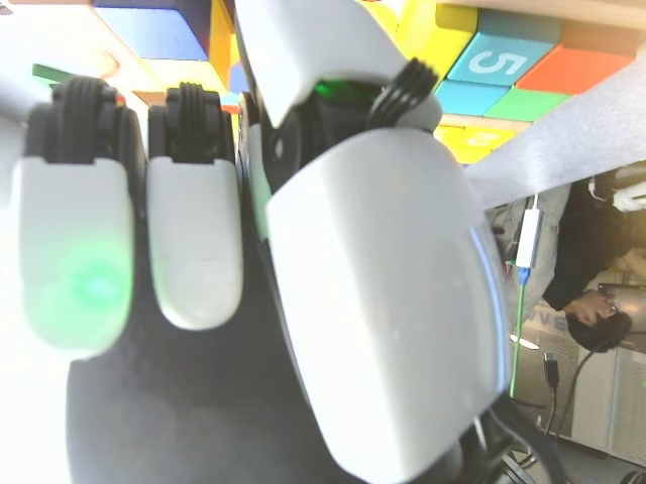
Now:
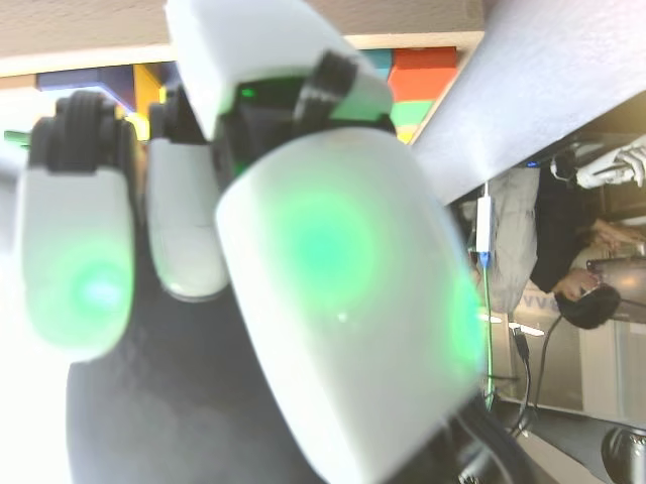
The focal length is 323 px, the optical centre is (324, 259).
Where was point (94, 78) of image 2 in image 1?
[171, 2]
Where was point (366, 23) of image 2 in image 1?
out of view
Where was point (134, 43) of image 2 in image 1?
out of view
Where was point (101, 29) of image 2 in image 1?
out of view
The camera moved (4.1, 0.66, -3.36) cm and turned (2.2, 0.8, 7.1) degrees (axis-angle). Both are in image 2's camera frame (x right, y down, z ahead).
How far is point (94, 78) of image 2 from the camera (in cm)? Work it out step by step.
In image 1: (171, 2)
Lens distortion: too large to triangulate
Depth ≈ 13.7 cm
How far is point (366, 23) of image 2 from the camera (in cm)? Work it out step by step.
In image 1: out of view, so can't triangulate
Depth ≈ 13.1 cm
